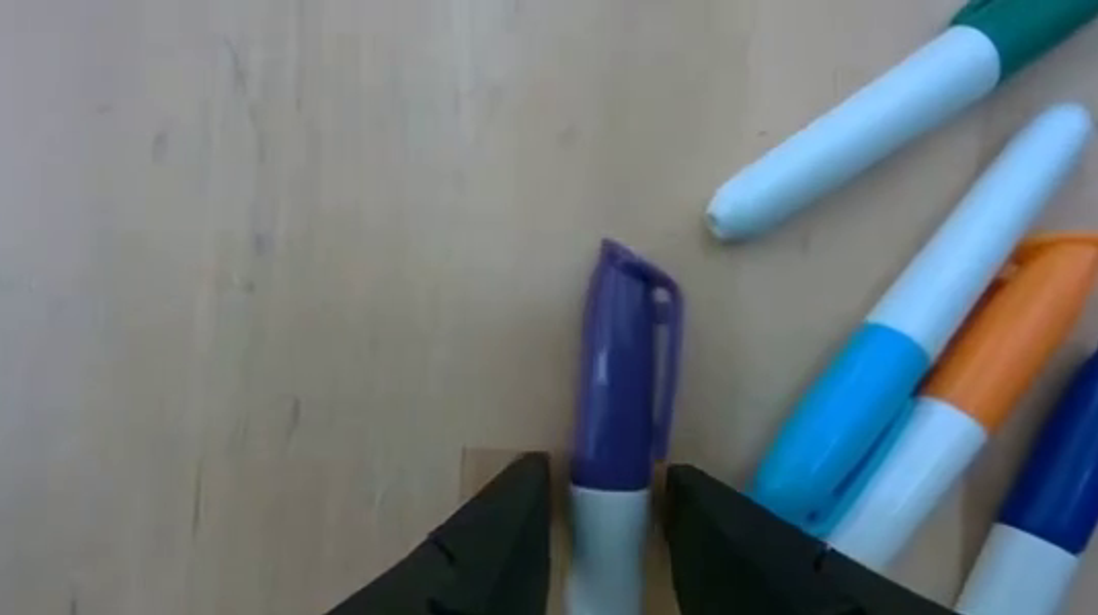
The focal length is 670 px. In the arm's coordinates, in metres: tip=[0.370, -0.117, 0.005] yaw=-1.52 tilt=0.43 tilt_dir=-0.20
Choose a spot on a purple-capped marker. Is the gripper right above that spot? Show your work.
Purple-capped marker: pixel (614, 411)
Spot straight below the gripper: (606, 490)
Gap right in the picture ≈ -0.001 m
Gap up in the picture ≈ 0.013 m
Picture right, in the arm's axes = (cos(yaw), sin(yaw)) = (cos(-1.52), sin(-1.52)) = (0.051, -0.999)
Picture up, in the arm's axes = (-sin(yaw), cos(yaw)) = (0.999, 0.051)
Move = gap right × picture right + gap up × picture up = -0.001 × (0.051, -0.999) + 0.013 × (0.999, 0.051) = (0.013, 0.002) m
Target = tip + move = (0.370, -0.117) + (0.013, 0.002) = (0.383, -0.115) m
Distance to move = √(0.013² + 0.002²) = 0.013 m
Lined up (within 0.02 m)? 0.013 < 0.02, so yes
